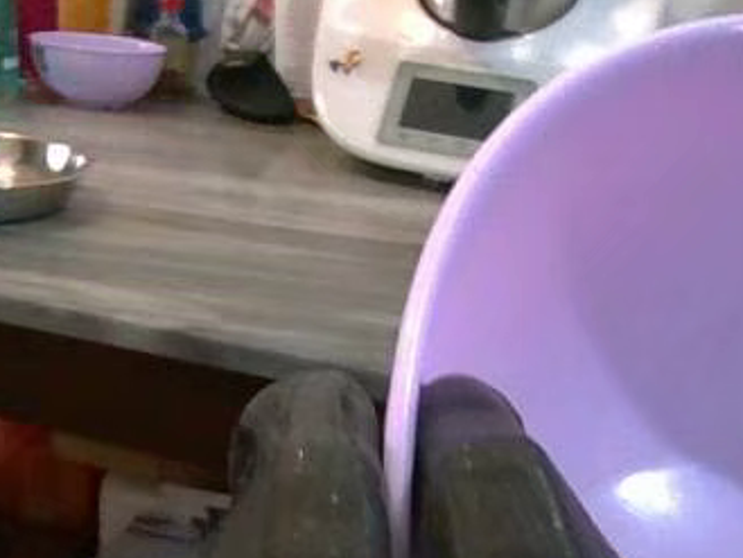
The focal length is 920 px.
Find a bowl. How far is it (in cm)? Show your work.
Position in the image: (95, 71)
Endpoints: (37, 70), (161, 70)
Apparent size = 161 - 37 = 124 px
Actual size: about 12.3 cm
Distance from the camera = focal length * actual size / apparent size = 920 * 12.3 / 124 = 91.3 cm
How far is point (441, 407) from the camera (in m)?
0.087
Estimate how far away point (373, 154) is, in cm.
77.1
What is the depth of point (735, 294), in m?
0.134
